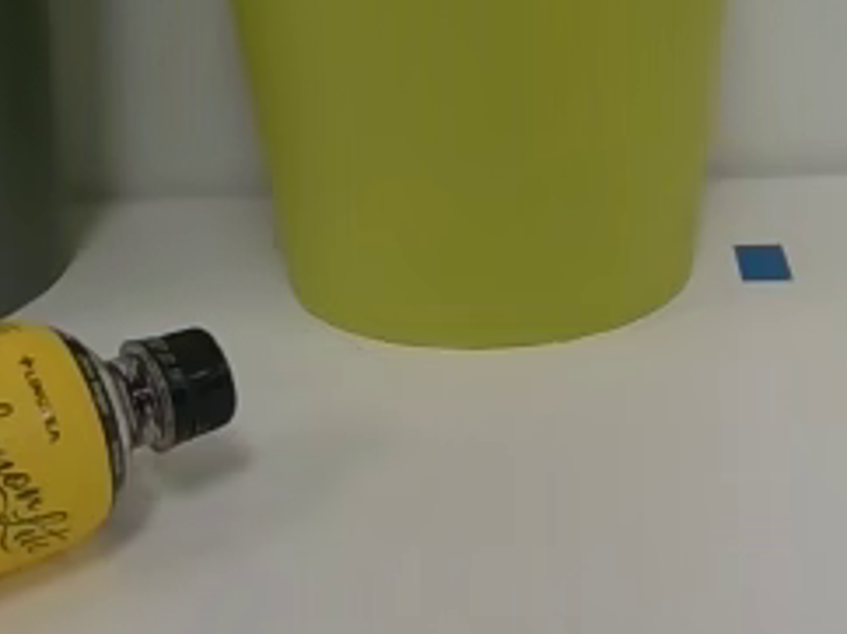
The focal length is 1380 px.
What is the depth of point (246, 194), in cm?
64.6
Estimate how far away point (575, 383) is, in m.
0.451
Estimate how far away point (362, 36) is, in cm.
43.2
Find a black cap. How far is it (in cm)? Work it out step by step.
Location: (197, 380)
Edges: (164, 337), (215, 428)
Size in the image = sqrt((215 - 164)^2 + (428 - 337)^2) = 104 px
Physical size ≈ 2.9 cm
Distance = focal length * physical size / size in the image = 1380 * 2.9 / 104 = 38.5 cm
